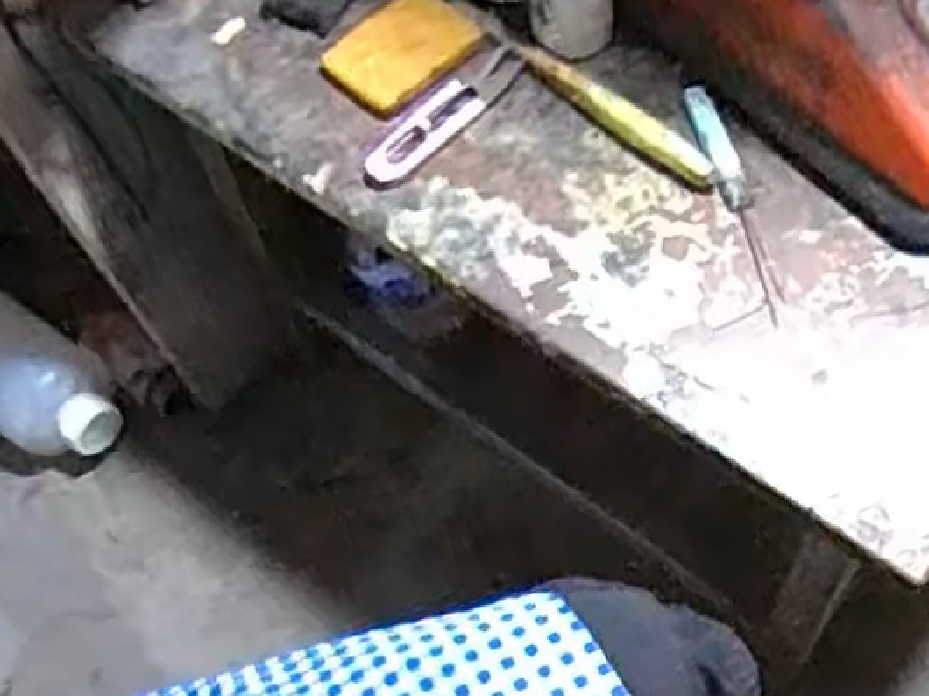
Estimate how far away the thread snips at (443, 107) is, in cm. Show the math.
Endpoints: (365, 181), (516, 52)
Real size ≈ 10.1 cm
Apparent size = √((516 − 365)² + (181 − 52)²) = 199 px
Focal length ≈ 1170 px
Depth = focal length × real size / apparent size = 1170 × 10.1 / 199 = 59.4 cm
